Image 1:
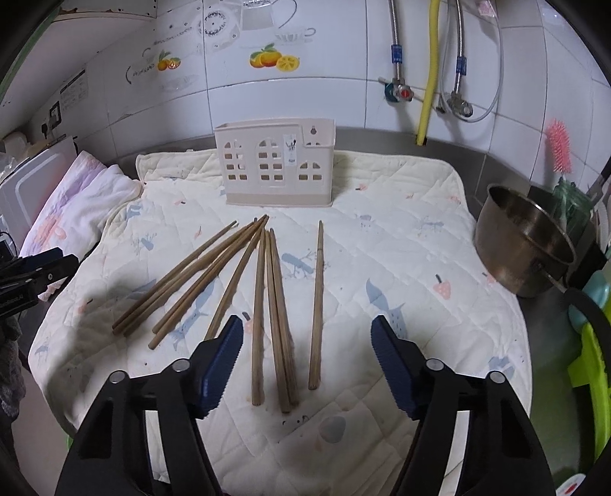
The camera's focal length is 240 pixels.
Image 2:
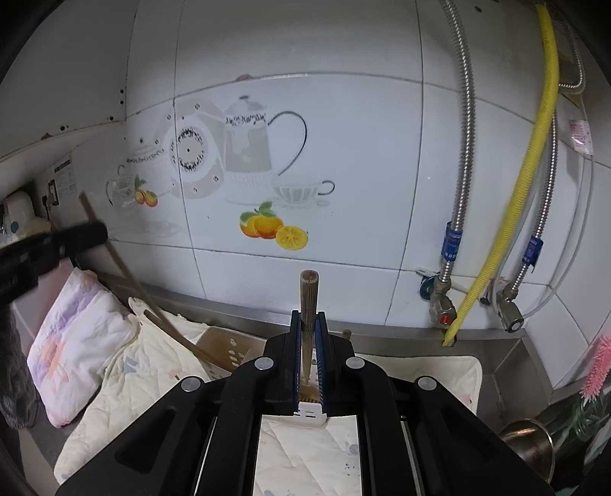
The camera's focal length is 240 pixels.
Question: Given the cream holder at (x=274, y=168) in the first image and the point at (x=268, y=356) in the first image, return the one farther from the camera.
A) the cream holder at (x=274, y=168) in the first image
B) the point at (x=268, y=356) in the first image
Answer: A) the cream holder at (x=274, y=168) in the first image

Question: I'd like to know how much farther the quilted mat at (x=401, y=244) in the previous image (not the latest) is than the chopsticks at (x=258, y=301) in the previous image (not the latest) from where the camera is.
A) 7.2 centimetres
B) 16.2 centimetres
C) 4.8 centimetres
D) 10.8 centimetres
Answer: A) 7.2 centimetres

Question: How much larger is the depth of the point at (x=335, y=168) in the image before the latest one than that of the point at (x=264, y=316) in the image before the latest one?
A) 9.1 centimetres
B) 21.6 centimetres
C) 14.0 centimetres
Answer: B) 21.6 centimetres

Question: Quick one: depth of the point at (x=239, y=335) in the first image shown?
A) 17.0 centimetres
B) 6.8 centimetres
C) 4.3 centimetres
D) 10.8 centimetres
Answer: D) 10.8 centimetres

